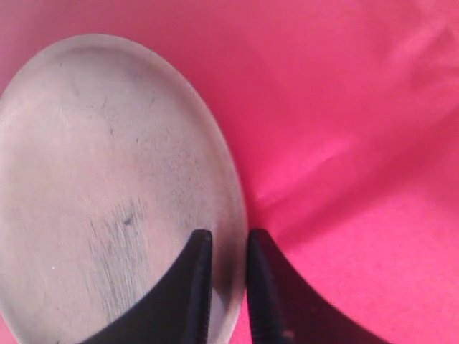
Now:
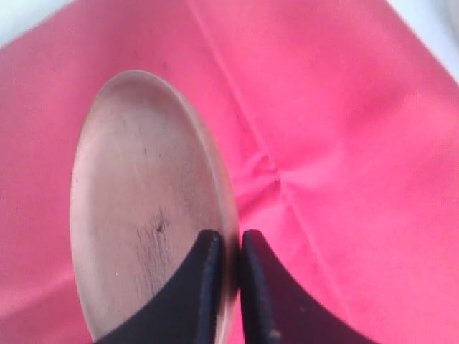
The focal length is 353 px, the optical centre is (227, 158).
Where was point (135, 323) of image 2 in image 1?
on the gripper
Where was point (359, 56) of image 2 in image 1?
out of view
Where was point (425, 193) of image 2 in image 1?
out of view
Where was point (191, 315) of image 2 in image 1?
on the gripper
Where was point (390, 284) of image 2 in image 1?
out of view
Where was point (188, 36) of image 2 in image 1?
out of view
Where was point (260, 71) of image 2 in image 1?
out of view
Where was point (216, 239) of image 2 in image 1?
on the gripper
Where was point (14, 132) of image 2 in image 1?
out of view
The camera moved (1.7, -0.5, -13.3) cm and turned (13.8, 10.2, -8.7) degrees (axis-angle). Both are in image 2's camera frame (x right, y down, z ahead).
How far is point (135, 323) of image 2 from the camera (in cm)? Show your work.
Match in image 1: it moves with the camera, so can't triangulate
Estimated depth ≈ 6.7 cm
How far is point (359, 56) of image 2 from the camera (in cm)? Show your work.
Match in image 1: out of view, so can't triangulate
Estimated depth ≈ 23.4 cm
